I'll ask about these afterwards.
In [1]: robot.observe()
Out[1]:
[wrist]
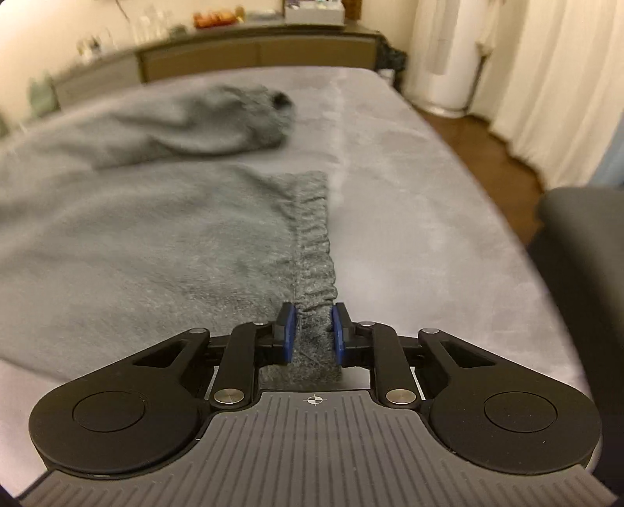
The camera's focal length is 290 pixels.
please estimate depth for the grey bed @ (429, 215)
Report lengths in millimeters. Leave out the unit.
240

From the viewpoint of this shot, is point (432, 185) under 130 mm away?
No.

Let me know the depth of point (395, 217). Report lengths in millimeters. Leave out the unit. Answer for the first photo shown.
237

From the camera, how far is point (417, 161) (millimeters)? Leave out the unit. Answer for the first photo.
293

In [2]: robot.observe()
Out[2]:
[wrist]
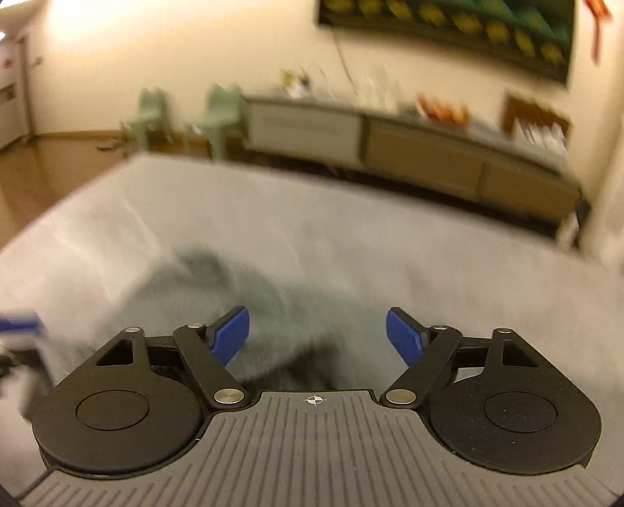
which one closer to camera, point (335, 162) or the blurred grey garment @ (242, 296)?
blurred grey garment @ (242, 296)

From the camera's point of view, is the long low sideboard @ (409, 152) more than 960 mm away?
Yes.

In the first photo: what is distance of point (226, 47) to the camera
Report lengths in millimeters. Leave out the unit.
1104

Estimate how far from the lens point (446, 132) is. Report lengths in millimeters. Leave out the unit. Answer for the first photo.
1407

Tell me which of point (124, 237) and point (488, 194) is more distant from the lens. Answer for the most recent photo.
point (488, 194)

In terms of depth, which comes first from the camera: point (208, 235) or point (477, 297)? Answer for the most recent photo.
point (477, 297)

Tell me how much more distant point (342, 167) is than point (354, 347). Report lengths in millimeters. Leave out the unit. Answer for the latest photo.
1332

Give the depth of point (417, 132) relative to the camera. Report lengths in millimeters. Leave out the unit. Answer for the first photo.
337

